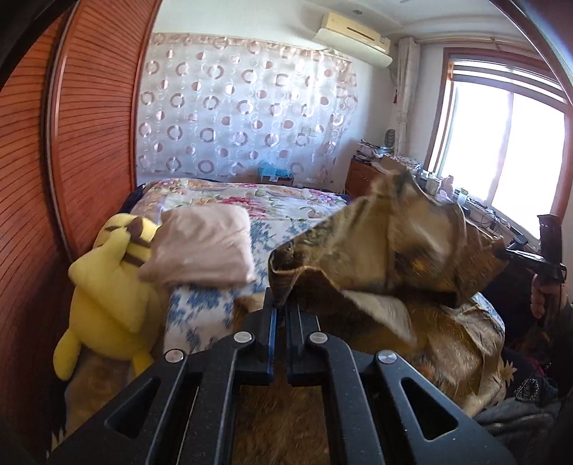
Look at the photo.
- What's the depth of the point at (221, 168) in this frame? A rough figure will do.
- 79 in
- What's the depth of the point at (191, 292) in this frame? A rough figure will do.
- 11 in
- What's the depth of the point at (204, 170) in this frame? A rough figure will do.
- 77 in
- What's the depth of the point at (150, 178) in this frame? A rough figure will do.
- 72 in
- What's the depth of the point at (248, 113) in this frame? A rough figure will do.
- 70 in
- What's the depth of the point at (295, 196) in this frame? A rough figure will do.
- 57 in
